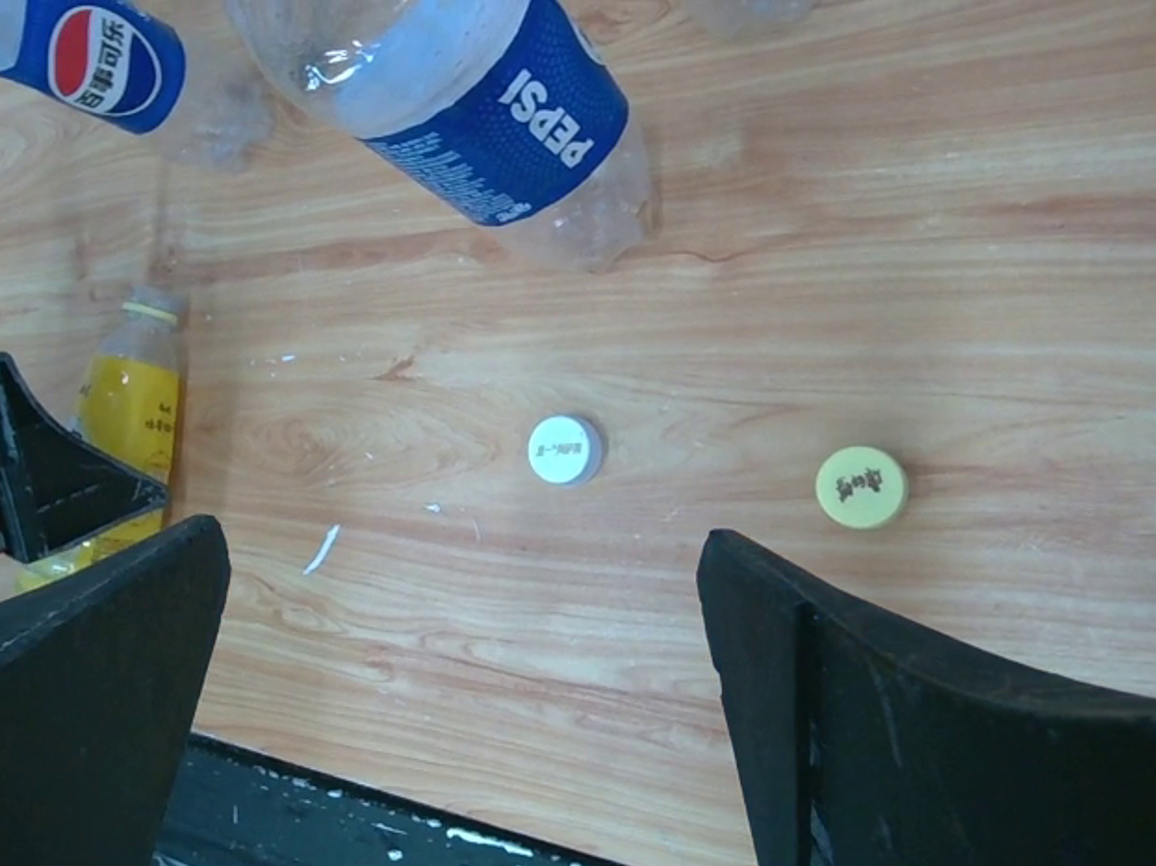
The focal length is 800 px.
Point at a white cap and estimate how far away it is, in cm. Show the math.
Location: (566, 444)
Edge pixels: (529, 450), (603, 450)
Size in pixels = 603 - 529 = 74 px
Physical size ≈ 3.2 cm
Distance from the camera = focal length * physical size / size in pixels = 800 * 3.2 / 74 = 34.6 cm
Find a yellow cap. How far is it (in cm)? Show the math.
Location: (861, 486)
Edge pixels: (861, 447), (861, 529)
Size in pixels = 529 - 447 = 82 px
Physical size ≈ 2.9 cm
Distance from the camera = focal length * physical size / size in pixels = 800 * 2.9 / 82 = 28.3 cm
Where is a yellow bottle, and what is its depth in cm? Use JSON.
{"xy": [130, 394], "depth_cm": 45.4}
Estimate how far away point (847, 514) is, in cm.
28.1
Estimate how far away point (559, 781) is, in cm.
33.7
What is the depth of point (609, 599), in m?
0.333
